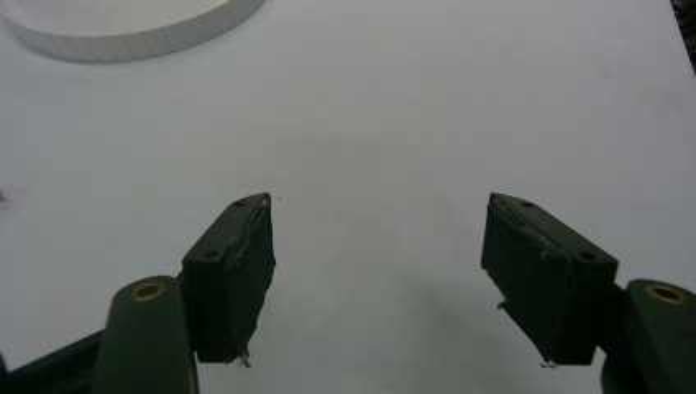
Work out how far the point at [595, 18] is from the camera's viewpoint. About 0.221 metres from the camera.
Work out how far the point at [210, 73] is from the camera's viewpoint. About 0.194 metres from the camera.
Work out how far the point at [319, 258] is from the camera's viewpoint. About 0.136 metres from the camera.
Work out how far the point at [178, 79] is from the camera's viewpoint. About 0.191 metres from the camera.
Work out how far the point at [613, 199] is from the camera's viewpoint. About 0.151 metres from the camera.
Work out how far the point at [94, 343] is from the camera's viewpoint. About 0.062 metres from the camera.
